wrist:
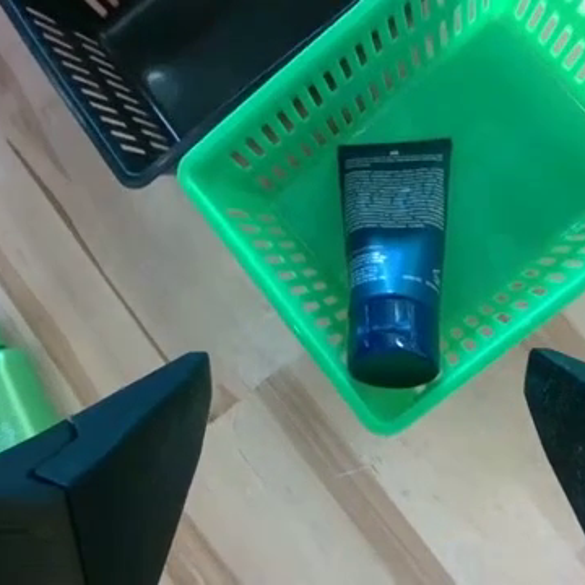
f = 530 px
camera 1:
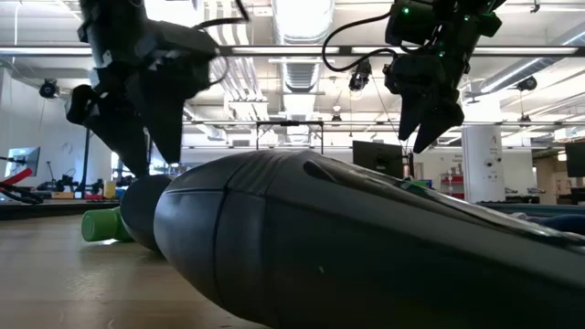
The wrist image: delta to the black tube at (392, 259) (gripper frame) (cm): right by 0.9, up by 0.6, forward by 6.9
